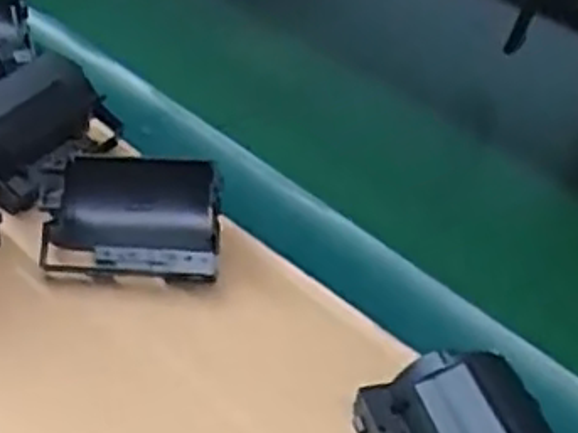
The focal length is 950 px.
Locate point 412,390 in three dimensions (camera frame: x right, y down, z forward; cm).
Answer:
(3.8, 5.6, 32.1)

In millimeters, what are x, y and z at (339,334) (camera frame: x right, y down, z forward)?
(17, 43, 355)

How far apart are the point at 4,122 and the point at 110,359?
0.381 ft

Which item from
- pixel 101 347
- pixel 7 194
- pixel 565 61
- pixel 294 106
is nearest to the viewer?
pixel 101 347

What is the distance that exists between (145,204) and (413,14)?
0.343m

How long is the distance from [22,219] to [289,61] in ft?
1.276

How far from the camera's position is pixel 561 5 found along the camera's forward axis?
1.972 feet

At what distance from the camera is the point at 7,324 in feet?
1.165

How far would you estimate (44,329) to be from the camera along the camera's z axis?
35.5 cm

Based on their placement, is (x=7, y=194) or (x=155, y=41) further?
(x=155, y=41)

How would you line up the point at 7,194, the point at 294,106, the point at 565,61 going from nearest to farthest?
the point at 7,194 < the point at 565,61 < the point at 294,106

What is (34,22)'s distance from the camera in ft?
1.608

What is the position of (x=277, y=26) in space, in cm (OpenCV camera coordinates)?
(-1.1, -15.0, 76.0)

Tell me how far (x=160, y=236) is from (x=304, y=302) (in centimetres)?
6.5

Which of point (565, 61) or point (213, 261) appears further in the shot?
point (565, 61)

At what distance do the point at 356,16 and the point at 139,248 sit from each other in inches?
15.61

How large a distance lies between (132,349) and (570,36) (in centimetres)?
36.4

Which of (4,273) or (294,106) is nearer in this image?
(4,273)

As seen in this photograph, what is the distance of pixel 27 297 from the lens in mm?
366

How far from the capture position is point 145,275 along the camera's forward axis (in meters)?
0.377

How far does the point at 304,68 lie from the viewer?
2.453 ft

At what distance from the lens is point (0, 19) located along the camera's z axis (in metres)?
0.494

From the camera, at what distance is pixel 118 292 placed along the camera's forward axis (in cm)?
37.3
